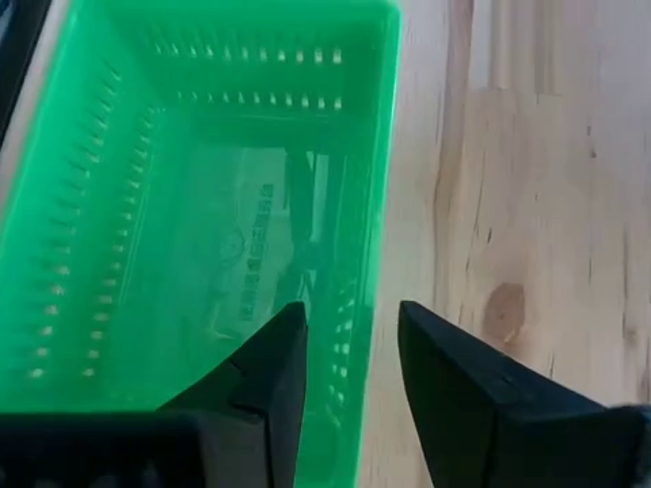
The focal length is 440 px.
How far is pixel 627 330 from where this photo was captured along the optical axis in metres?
0.18

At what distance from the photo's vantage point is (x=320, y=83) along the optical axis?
179 mm

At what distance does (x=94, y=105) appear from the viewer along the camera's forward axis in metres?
0.16

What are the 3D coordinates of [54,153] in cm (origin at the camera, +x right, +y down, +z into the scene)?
(-9.0, -3.0, 14.3)

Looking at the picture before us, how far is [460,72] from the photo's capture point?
0.21 meters

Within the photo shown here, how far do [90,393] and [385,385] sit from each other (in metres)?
0.12

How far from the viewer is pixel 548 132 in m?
0.20

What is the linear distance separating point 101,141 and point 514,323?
0.18 meters

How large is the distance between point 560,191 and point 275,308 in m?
0.14

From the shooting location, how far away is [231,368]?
0.07 meters

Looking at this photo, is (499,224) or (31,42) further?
(31,42)

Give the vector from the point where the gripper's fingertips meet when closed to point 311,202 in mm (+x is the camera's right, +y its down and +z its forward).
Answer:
(-14, -37, 80)

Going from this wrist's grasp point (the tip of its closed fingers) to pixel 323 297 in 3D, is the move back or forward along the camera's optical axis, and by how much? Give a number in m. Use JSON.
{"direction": "forward", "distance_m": 0.071}

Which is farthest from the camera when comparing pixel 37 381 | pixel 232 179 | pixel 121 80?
pixel 232 179

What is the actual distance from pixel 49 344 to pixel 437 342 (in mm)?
135

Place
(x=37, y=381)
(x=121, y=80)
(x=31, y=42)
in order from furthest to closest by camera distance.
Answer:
(x=31, y=42), (x=121, y=80), (x=37, y=381)

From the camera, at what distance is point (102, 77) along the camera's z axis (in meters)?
0.16

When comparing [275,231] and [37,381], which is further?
[275,231]

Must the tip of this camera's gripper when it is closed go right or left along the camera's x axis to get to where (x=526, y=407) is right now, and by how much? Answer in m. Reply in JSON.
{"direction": "right", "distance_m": 0.020}

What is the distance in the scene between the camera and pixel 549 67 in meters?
0.21

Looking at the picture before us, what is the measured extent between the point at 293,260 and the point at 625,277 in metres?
0.14

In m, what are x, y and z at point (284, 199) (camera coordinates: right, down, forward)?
(-0.018, -0.019, 0.191)

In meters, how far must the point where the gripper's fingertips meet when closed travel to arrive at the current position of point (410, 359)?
0.02

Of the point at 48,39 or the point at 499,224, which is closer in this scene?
the point at 499,224

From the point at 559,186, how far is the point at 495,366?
0.504ft

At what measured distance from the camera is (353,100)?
7.29 inches

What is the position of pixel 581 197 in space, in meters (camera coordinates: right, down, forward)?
(0.113, -0.021, 0.196)
